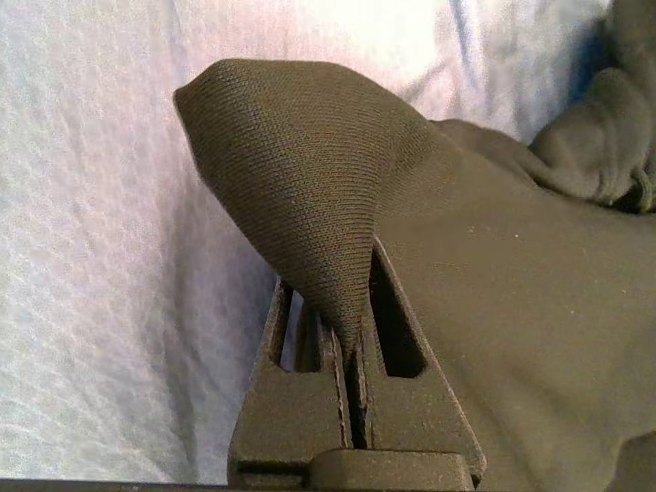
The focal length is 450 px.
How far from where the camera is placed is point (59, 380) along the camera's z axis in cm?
14.2

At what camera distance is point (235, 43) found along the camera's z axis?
0.187m

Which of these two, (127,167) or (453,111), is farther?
(453,111)

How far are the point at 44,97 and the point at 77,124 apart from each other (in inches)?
0.53

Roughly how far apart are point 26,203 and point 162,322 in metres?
0.062

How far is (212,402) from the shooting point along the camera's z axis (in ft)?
0.553

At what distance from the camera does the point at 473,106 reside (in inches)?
10.00

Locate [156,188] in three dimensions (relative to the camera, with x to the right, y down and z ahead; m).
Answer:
(-0.066, -0.022, 0.164)

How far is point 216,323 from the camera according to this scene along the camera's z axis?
17.2 cm

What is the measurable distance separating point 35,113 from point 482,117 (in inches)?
8.59

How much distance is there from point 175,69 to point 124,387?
0.406ft

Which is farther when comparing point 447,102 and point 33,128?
point 447,102

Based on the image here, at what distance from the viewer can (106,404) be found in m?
0.149

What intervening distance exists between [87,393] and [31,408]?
0.057 feet

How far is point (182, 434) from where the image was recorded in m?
0.161

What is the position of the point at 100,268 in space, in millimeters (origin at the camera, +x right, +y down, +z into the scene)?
(-81, 8, 152)

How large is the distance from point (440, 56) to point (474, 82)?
0.026m

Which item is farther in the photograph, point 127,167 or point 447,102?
point 447,102

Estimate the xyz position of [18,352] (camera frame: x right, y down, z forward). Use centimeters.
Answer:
(-10.2, 3.5, 13.6)

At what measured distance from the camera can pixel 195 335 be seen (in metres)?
0.168

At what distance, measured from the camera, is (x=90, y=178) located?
6.03 inches
